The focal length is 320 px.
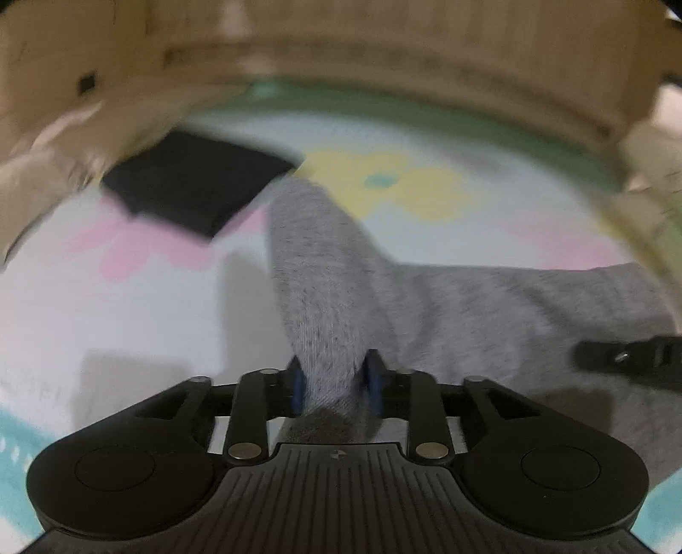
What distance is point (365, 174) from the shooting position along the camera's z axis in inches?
16.57

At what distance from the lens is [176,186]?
0.327 m

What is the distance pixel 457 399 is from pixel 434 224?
28.4 centimetres

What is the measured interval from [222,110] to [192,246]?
0.574 m

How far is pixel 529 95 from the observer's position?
66.2 cm

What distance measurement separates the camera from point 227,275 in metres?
0.256

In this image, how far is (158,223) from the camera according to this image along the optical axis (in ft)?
1.008

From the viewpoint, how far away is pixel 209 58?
74.6cm

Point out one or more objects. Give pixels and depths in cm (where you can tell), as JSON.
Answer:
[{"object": "grey knit pants", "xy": [490, 307]}, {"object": "folded black garment", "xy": [196, 183], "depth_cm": 33.5}, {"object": "pale flowered sheet", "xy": [128, 307], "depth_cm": 21.9}]

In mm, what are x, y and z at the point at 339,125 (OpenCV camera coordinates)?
(19, -328, 589)

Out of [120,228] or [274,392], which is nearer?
[274,392]

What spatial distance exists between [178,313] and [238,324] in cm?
5.1

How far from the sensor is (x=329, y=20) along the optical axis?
646 millimetres

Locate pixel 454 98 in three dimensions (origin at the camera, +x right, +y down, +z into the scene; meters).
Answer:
(0.365, -0.544, 0.745)

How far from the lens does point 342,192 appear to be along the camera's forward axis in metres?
0.377

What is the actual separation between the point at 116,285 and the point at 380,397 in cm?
25.4

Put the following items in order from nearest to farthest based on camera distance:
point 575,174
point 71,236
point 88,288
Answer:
point 88,288, point 71,236, point 575,174

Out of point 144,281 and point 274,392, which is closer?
point 274,392
